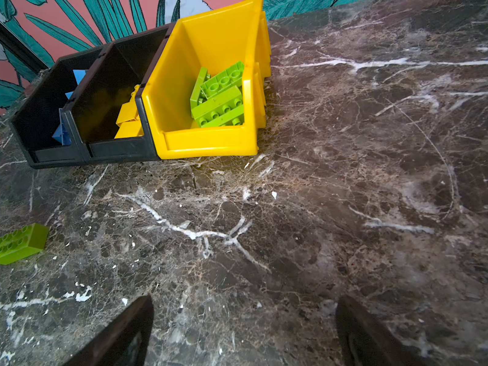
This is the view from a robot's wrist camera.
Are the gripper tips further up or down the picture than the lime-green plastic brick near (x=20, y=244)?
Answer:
Down
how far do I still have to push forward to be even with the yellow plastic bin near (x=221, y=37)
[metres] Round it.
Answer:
0.28 m
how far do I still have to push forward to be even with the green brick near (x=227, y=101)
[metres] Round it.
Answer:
0.20 m
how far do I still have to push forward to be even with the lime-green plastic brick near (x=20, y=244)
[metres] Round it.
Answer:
0.14 m
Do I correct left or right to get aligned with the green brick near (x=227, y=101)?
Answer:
Left
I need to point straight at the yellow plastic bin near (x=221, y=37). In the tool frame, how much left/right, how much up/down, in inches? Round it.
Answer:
Left: 1 in / up: 5 in
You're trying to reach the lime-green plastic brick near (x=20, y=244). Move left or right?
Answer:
Left
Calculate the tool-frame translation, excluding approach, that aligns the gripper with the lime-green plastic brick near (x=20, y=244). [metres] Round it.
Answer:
Left: 0.28 m / down: 0.09 m
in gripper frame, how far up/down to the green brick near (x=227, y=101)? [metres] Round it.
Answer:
Up: 0.07 m
